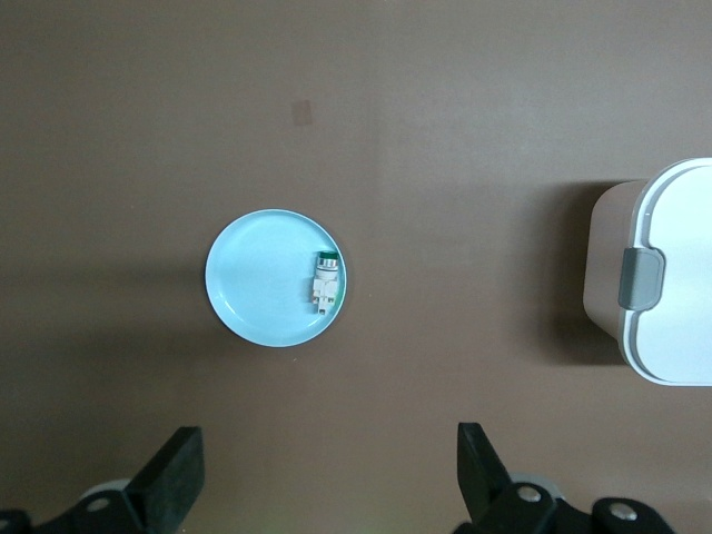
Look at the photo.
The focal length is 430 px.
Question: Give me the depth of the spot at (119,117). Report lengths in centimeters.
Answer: 54.3 centimeters

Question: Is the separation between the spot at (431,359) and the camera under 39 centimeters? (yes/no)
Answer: No

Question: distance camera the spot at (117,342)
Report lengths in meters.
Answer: 0.597 meters

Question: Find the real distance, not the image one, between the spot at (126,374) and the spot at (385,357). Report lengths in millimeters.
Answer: 367 millimeters

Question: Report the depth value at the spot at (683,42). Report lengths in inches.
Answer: 21.1 inches

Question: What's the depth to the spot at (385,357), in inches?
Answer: 23.9 inches

